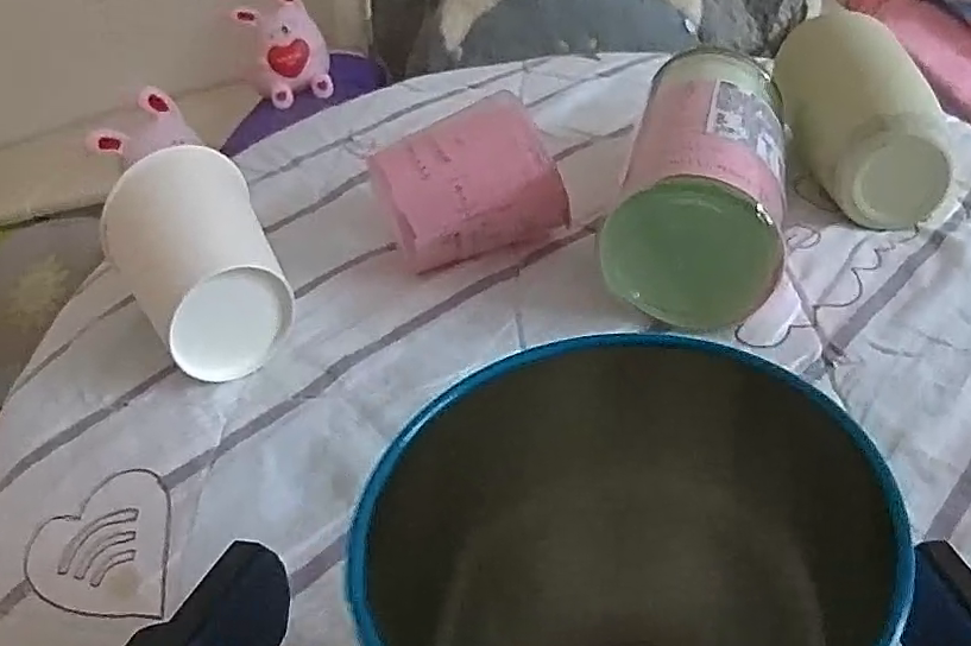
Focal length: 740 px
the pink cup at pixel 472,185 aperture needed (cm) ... 6.7
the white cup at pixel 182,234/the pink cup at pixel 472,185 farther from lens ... pink cup
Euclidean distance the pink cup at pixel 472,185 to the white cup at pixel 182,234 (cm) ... 11.5
